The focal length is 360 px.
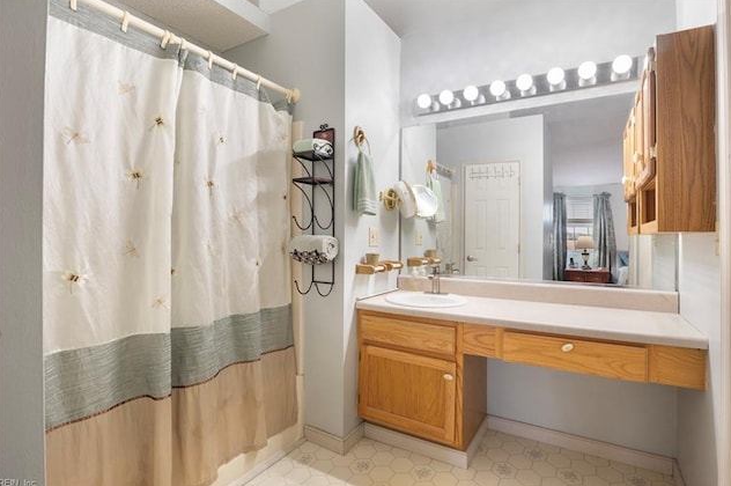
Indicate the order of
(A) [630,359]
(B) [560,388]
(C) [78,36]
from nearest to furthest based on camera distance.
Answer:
1. (C) [78,36]
2. (A) [630,359]
3. (B) [560,388]

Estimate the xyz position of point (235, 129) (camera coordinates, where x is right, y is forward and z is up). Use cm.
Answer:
(-62, 172, 54)

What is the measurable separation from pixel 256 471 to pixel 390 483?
651 mm

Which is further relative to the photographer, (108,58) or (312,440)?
(312,440)

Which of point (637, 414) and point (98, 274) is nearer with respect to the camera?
point (98, 274)

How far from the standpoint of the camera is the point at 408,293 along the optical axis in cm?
232

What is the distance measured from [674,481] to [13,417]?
95.4 inches

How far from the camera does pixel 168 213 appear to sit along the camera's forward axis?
1371 millimetres

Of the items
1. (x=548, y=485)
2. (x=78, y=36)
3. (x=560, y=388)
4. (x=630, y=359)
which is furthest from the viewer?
(x=560, y=388)

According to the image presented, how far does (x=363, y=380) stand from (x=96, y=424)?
3.97 ft

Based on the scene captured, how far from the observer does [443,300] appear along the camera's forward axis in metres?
2.11

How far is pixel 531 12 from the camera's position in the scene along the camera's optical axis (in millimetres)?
2132

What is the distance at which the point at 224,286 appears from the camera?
165 centimetres

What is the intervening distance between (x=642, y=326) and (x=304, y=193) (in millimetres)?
1687

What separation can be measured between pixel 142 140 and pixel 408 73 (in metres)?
1.79

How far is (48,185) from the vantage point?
43.5 inches

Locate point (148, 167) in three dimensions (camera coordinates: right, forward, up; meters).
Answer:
(-0.81, 1.36, 0.28)

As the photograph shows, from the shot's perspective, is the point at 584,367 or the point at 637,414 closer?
the point at 584,367

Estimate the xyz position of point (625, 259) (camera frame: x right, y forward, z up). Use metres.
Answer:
(1.34, 1.87, -0.09)

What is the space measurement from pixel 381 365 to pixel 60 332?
138 centimetres

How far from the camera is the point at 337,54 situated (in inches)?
76.5

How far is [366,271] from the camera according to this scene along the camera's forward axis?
202 cm

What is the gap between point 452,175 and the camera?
7.61 feet
